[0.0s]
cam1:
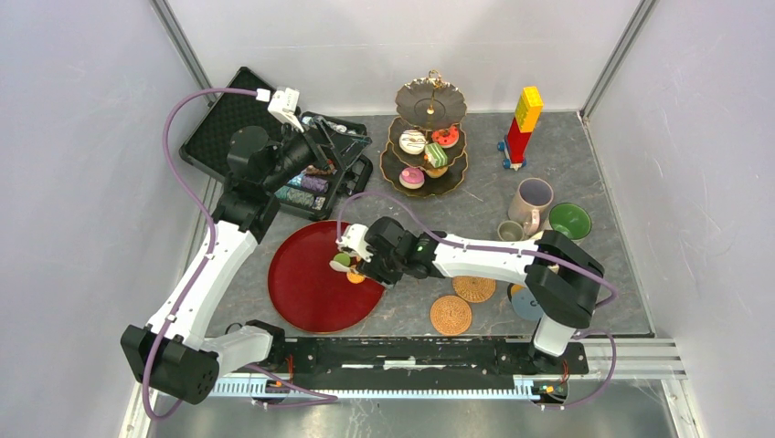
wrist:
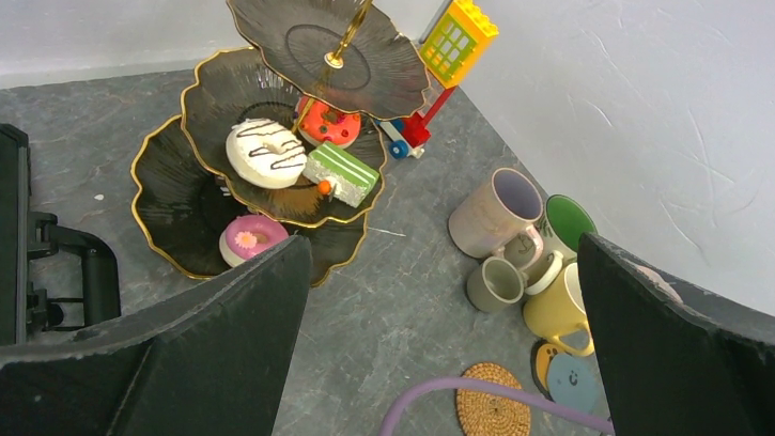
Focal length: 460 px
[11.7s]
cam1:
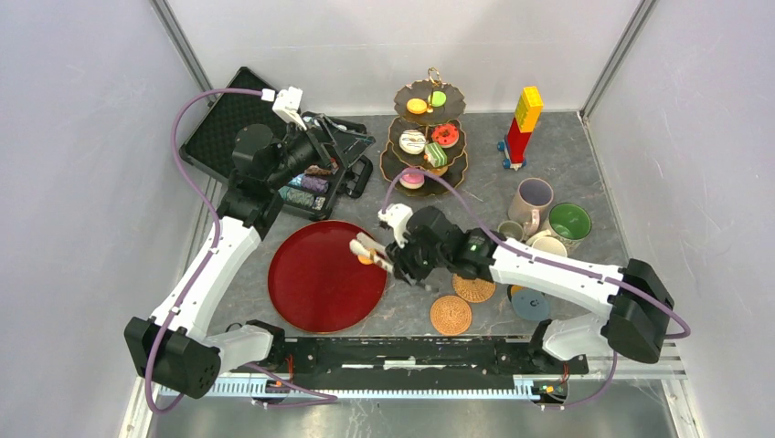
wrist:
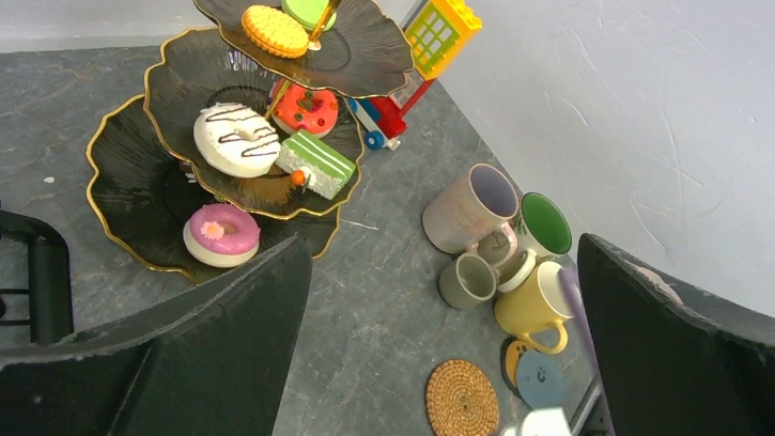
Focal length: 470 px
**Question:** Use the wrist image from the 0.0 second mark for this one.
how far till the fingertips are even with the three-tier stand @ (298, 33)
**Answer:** 25.8 centimeters

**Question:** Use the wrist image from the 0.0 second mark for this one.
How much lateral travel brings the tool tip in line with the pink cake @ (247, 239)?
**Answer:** 19.6 centimeters left

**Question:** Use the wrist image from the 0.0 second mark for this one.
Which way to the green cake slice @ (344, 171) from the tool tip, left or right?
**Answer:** left

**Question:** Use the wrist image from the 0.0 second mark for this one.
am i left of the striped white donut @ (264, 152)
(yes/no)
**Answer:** no

